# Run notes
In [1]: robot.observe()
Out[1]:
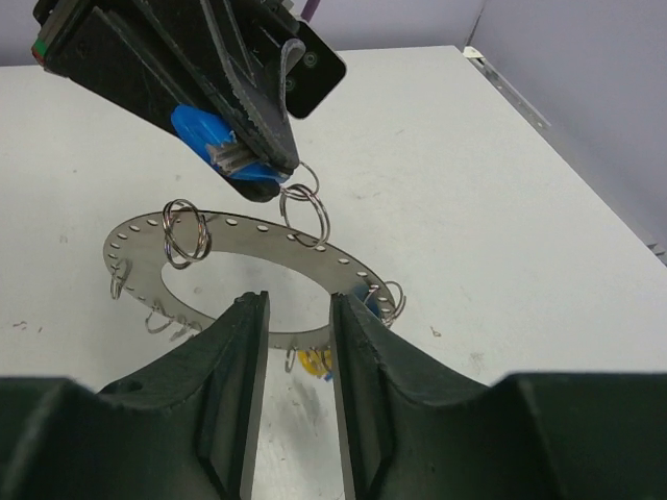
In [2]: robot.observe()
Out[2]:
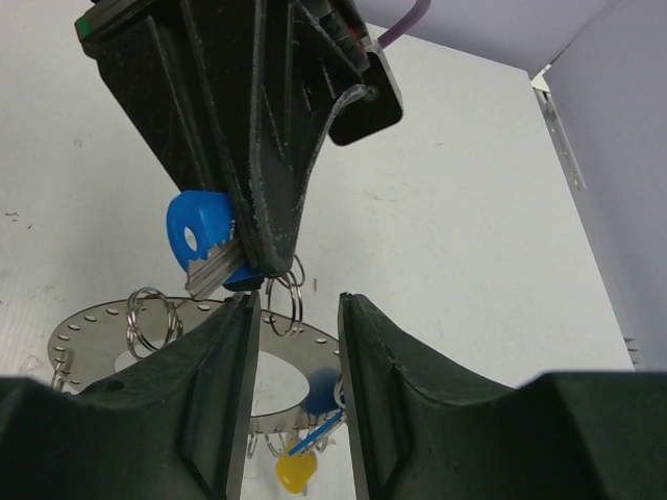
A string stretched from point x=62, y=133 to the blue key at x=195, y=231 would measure 34.2 cm.
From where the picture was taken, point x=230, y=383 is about 10.4 cm away.
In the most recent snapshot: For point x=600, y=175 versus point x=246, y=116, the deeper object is point x=600, y=175.
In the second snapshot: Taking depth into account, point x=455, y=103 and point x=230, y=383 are 56.6 cm apart.
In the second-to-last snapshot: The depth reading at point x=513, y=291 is 42.2 cm.
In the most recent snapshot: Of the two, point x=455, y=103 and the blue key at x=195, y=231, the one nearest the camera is the blue key at x=195, y=231.
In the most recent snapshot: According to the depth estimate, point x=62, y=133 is 36.2 cm from the camera.
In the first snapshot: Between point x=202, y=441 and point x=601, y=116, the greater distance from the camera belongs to point x=601, y=116.
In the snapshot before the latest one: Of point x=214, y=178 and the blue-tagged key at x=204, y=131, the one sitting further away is point x=214, y=178.
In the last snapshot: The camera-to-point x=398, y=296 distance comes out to 41.6 cm.
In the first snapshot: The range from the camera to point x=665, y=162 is 52.5 cm.
